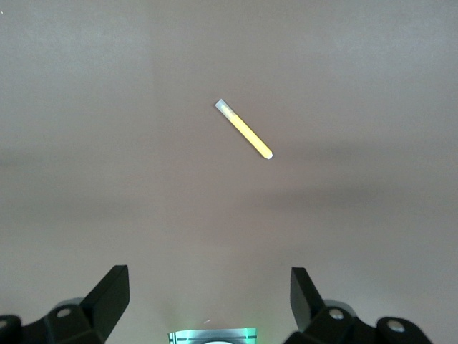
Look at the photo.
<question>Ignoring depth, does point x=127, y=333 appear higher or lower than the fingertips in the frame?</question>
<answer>lower</answer>
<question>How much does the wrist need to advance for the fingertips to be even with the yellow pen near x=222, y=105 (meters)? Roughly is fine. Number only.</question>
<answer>0.31</answer>
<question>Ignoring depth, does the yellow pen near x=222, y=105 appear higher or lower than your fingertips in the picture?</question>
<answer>higher</answer>
